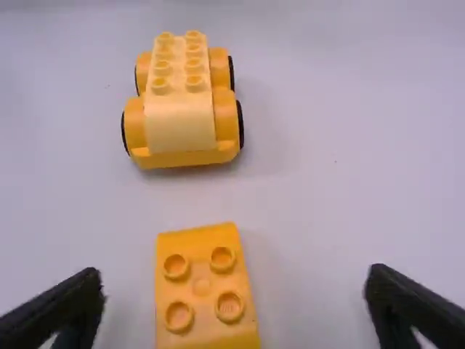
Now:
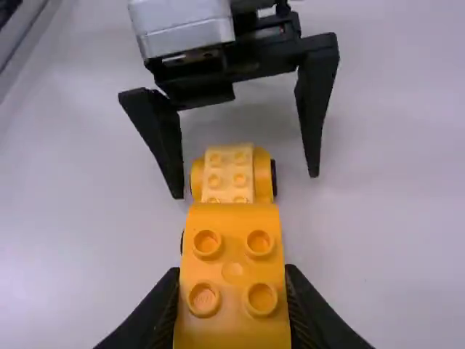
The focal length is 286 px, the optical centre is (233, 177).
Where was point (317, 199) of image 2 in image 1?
[276, 105]
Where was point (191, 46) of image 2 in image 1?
out of view
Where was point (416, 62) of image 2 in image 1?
[354, 17]
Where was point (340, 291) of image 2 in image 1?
[310, 174]
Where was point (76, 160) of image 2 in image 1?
out of view
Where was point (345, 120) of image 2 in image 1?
[297, 51]
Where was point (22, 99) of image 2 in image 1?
out of view
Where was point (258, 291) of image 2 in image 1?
moved
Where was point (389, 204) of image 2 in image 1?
[347, 106]
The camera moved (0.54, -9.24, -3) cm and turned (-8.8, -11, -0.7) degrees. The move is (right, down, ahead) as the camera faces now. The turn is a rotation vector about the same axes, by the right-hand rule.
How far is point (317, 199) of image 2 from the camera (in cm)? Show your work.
In image 1: (276, 105)
Lens distortion: small
Without the rotation = (276, 105) rotated by (8.8, 11, 0.7) degrees = (340, 52)
Shift in y = 52 - 199 = -147 px
Pixels from centre = 52 - 177 = -125 px
Depth = (focal length · move down - pixels from centre · move ahead) / shift = (286 · (-9.24) - (-125) · (-3)) / (-147) = (-2642.64 - 375) / (-147) = -3017.64 / (-147) = 20.5 cm
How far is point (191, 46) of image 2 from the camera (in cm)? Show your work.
In image 1: out of view, so can't triangulate
Depth by eye ≈ 12.1 cm
